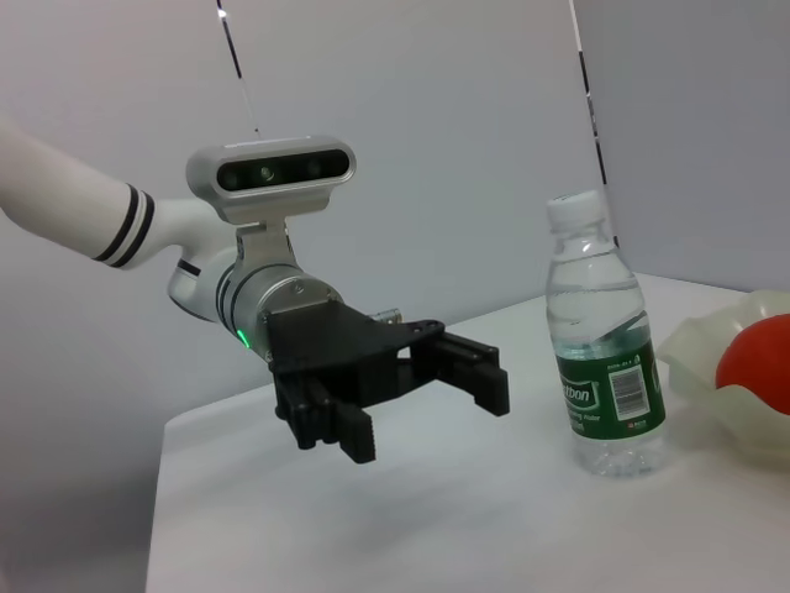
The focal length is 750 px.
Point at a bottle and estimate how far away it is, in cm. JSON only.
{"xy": [605, 372], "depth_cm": 45.2}
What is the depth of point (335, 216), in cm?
89.2
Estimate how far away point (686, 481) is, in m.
0.451
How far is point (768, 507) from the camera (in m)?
0.406
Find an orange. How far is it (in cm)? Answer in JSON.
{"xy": [756, 363], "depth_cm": 46.6}
